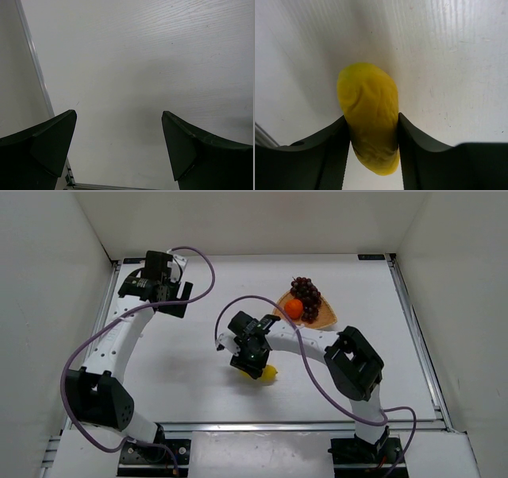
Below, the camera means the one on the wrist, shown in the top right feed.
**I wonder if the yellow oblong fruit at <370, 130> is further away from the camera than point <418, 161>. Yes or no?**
yes

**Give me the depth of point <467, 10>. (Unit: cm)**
10.7 cm

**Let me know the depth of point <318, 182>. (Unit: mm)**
72 mm

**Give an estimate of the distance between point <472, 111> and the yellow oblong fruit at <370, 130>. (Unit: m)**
0.112 m

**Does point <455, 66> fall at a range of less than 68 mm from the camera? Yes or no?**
no

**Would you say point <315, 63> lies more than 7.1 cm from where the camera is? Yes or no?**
yes

